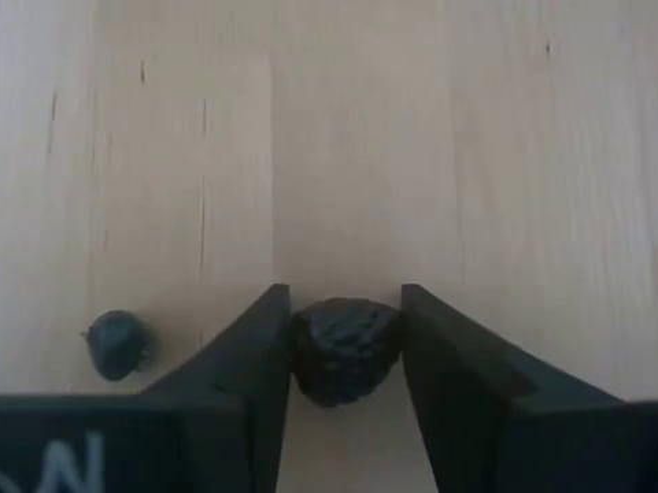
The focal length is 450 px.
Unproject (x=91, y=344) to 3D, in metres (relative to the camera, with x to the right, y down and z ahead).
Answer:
(-0.051, 0.021, 0.091)

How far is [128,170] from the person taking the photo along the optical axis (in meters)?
0.10

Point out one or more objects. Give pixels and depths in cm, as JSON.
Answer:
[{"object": "dark bumpy berry", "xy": [343, 352], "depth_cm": 8.9}]

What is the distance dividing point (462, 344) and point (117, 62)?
0.09 m

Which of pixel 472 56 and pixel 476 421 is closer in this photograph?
pixel 476 421

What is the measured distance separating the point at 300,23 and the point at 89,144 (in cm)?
5.4

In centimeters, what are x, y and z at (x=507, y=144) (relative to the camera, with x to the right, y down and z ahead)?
(3.8, -2.2, 9.7)

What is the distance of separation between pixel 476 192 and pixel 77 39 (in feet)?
0.31

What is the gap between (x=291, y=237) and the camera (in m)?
0.10

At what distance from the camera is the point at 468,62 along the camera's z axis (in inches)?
3.86

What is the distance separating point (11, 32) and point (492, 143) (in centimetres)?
11.1

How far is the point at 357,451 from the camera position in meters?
0.10

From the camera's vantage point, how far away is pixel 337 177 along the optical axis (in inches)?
3.78

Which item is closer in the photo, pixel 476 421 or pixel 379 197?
pixel 476 421

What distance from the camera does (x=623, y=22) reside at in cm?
10.0

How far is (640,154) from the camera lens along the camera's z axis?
0.10 m

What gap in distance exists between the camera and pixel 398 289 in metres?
0.10
